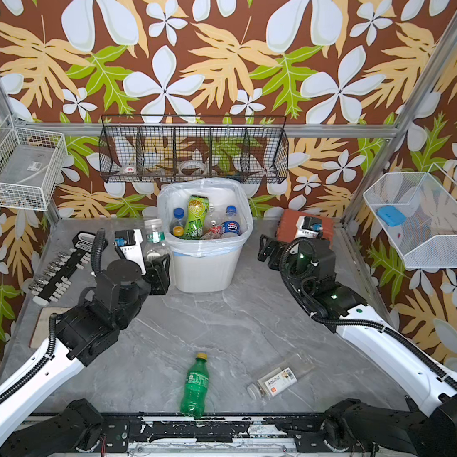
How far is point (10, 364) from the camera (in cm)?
87.7
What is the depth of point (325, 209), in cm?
123.4
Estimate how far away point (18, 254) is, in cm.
100.3
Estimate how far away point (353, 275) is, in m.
1.068
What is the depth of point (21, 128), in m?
0.916
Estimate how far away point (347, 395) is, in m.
0.838
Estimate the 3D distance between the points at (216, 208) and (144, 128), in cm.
33.0
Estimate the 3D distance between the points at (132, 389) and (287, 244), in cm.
56.0
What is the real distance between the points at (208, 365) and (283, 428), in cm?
23.7
